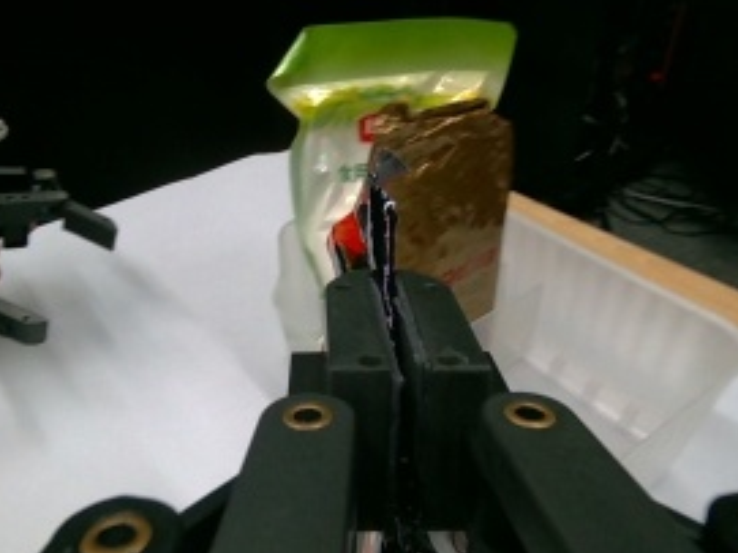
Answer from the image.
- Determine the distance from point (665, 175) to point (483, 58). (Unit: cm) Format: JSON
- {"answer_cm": 193.4}
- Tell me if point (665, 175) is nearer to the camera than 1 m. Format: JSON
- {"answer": false}
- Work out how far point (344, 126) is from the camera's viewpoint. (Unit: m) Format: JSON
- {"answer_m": 0.346}
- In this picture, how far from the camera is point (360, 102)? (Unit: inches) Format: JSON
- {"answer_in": 13.6}
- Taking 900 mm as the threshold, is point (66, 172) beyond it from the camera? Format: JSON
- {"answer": true}
